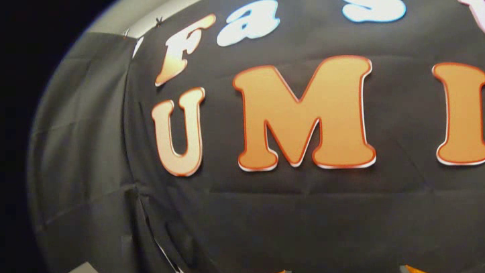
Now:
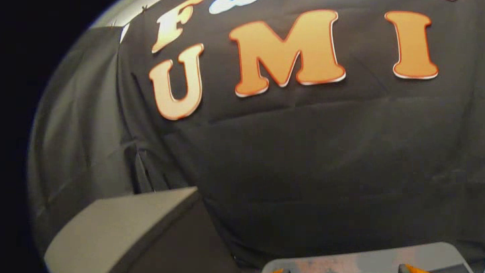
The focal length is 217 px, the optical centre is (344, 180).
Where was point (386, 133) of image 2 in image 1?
[417, 233]
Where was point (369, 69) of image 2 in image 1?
[406, 151]
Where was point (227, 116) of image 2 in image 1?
[230, 189]
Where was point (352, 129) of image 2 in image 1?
[377, 226]
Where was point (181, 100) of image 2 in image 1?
[181, 156]
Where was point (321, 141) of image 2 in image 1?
[337, 237]
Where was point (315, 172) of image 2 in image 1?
[327, 269]
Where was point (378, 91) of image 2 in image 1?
[414, 181]
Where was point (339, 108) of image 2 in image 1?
[363, 200]
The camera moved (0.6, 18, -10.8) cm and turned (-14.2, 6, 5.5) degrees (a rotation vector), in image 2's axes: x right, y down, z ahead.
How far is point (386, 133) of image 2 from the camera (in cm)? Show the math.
Same point in image 1: (417, 233)
Lens distortion: too large to triangulate
Depth ~ 67.5 cm
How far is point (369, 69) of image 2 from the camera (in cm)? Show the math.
Same point in image 1: (406, 151)
Lens distortion: too large to triangulate
Depth ~ 58.5 cm
